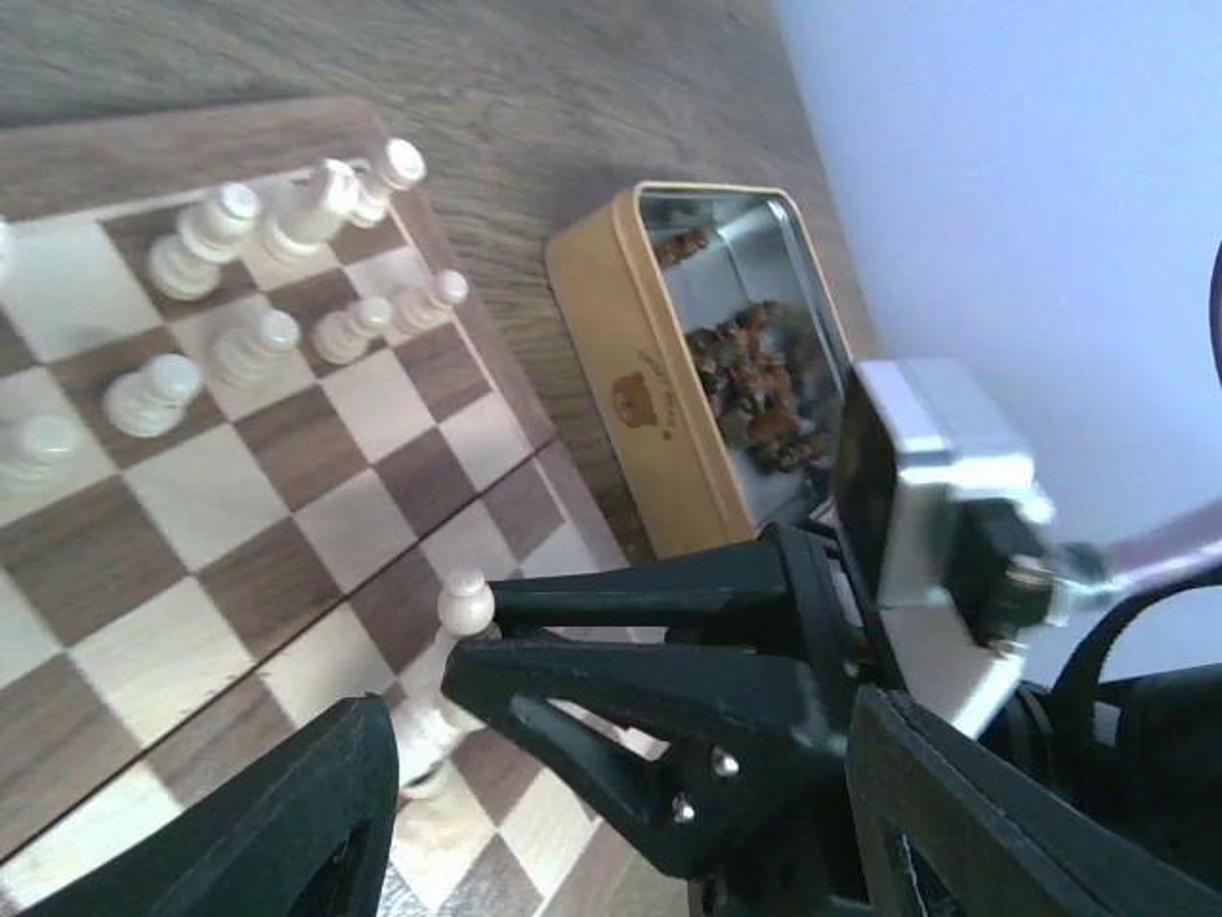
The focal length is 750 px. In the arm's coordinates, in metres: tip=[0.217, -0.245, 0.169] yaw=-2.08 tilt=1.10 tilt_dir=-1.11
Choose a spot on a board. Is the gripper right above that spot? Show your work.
Board: at (231, 574)
Where the gripper would land: (210, 758)
Error right in the image ≈ -0.003 m
Error up in the image ≈ 0.045 m
Image right, in the arm's axes = (cos(yaw), sin(yaw)) = (cos(-2.08), sin(-2.08)) = (-0.487, -0.873)
Image up, in the arm's axes = (-sin(yaw), cos(yaw)) = (0.873, -0.487)
Move = error right × image right + error up × image up = -0.003 × (-0.487, -0.873) + 0.045 × (0.873, -0.487) = (0.041, -0.019) m
Goal = tip + move = (0.217, -0.245) + (0.041, -0.019) = (0.258, -0.264) m
Distance to move = √(0.041² + (-0.019)²) = 0.045 m
Lined up (within 0.02 m)? 0.045 ≥ 0.02, so no
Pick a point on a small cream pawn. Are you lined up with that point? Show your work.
Small cream pawn: at (396, 167)
Where the gripper would land: (210, 758)
Error right in the image ≈ 0.010 m
Error up in the image ≈ 0.171 m
Image right, in the arm's axes = (cos(yaw), sin(yaw)) = (cos(-2.08), sin(-2.08)) = (-0.487, -0.873)
Image up, in the arm's axes = (-sin(yaw), cos(yaw)) = (0.873, -0.487)
Move = error right × image right + error up × image up = 0.010 × (-0.487, -0.873) + 0.171 × (0.873, -0.487) = (0.144, -0.092) m
Goal = tip + move = (0.217, -0.245) + (0.144, -0.092) = (0.361, -0.337) m
Distance to move = √(0.144² + (-0.092)²) = 0.171 m
Lined up (within 0.02 m)? 0.171 ≥ 0.02, so no
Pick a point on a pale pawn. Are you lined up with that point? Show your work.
Pale pawn: at (340, 335)
Where the gripper would land: (210, 758)
Error right in the image ≈ 0.011 m
Error up in the image ≈ 0.118 m
Image right, in the arm's axes = (cos(yaw), sin(yaw)) = (cos(-2.08), sin(-2.08)) = (-0.487, -0.873)
Image up, in the arm's axes = (-sin(yaw), cos(yaw)) = (0.873, -0.487)
Move = error right × image right + error up × image up = 0.011 × (-0.487, -0.873) + 0.118 × (0.873, -0.487) = (0.098, -0.067) m
Goal = tip + move = (0.217, -0.245) + (0.098, -0.067) = (0.315, -0.312) m
Distance to move = √(0.098² + (-0.067)²) = 0.119 m
Lined up (within 0.02 m)? 0.119 ≥ 0.02, so no
